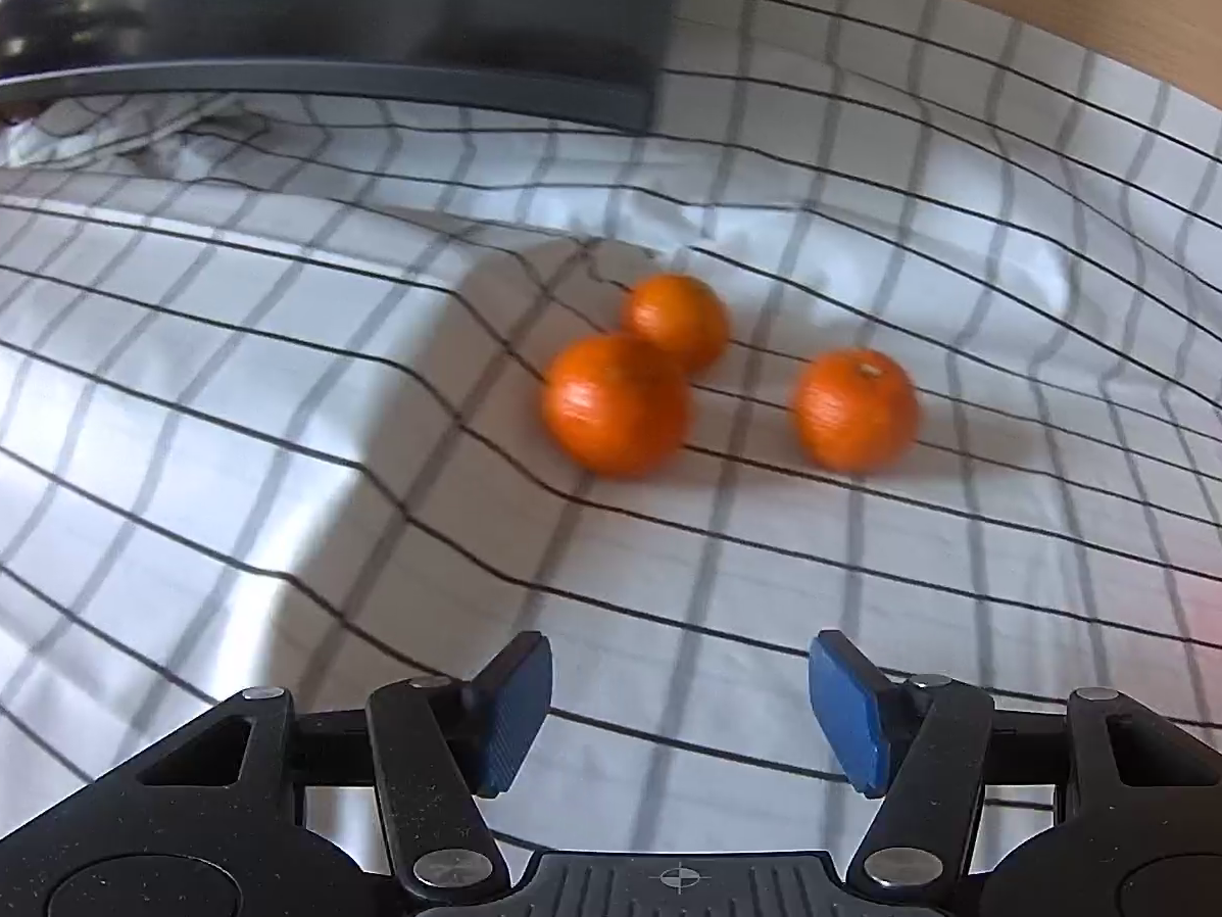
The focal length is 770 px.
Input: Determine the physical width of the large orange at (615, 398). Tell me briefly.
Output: Roughly 1.8 inches.
